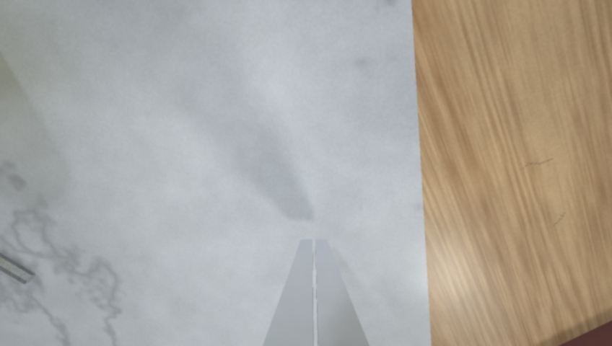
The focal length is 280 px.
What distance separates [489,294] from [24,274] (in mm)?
206

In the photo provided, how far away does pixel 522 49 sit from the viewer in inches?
3.47

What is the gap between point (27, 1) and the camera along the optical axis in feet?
0.307

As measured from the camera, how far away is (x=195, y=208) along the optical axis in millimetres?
115

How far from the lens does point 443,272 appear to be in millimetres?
117

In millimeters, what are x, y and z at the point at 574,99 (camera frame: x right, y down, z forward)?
(87, -24, 92)

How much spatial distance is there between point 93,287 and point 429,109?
0.541 feet

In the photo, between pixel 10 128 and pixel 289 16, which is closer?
pixel 289 16

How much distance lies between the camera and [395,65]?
9.1 centimetres

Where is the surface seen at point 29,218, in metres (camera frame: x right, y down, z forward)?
(-0.120, 0.020, 0.123)

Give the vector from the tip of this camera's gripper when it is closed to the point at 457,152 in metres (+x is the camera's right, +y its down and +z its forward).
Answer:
(0.051, -0.034, -0.006)

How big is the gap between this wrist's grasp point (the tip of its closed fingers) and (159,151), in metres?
0.068

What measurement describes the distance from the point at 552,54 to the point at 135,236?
16.7 centimetres

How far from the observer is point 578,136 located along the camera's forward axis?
9.5cm

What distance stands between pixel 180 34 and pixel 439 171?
0.101m

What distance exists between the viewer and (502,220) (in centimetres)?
10.8

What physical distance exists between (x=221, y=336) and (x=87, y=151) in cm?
10.2

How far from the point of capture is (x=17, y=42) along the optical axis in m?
0.098

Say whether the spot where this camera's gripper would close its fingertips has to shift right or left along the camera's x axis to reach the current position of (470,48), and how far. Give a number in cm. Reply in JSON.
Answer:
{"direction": "right", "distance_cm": 4.9}

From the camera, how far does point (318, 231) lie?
11.4 cm

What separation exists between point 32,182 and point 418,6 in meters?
0.159

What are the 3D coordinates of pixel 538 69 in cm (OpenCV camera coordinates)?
(7.4, -3.3, 9.0)
